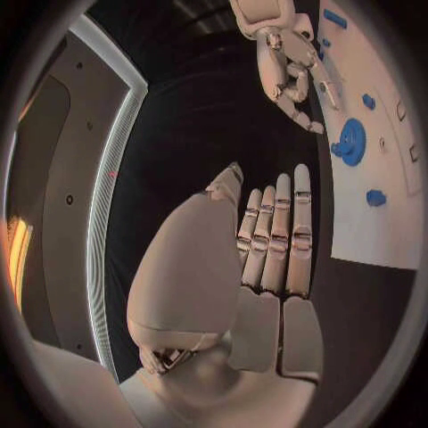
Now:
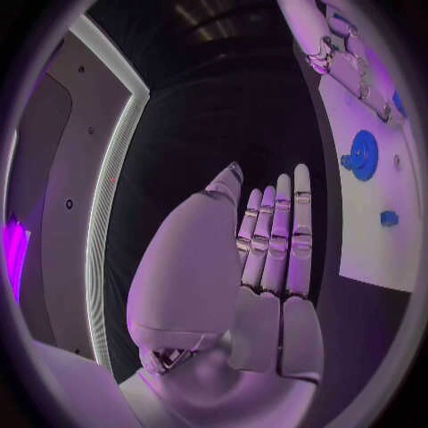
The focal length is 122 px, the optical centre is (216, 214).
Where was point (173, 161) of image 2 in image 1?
[172, 154]
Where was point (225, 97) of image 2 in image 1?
[224, 91]
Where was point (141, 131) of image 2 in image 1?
[140, 124]
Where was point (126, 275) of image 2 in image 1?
[126, 266]
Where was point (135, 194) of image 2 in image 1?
[136, 187]
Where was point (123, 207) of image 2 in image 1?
[123, 200]
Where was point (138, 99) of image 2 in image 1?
[137, 92]
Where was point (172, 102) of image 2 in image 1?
[171, 96]
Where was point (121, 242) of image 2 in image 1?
[122, 234]
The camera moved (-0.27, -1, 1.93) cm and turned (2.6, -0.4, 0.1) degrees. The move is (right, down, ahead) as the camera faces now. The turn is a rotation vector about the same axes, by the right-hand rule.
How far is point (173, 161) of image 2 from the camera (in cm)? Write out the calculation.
Same point in image 1: (172, 154)
Lens distortion: too large to triangulate
Estimated depth ≈ 75.8 cm
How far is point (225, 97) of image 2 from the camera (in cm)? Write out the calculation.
Same point in image 1: (224, 91)
Lens distortion: small
Without the rotation = (224, 91) rotated by (-2.6, 0.4, -0.1) degrees = (224, 102)
Disparity in y = 102 - 97 = 5 px, too small to triangulate
Estimated depth ≈ 75.0 cm
